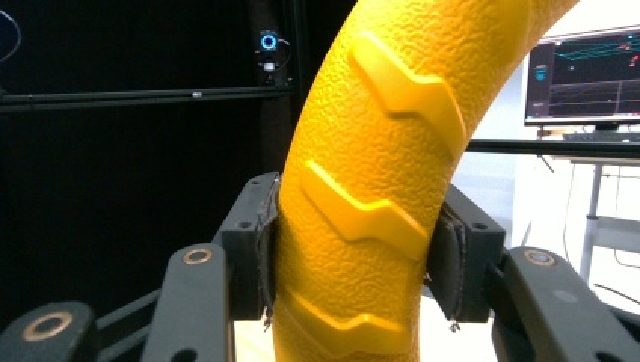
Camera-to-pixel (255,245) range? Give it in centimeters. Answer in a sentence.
The depth at pixel (255,245) is 7.2 cm.
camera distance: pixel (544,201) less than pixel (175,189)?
No
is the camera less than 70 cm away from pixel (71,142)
No
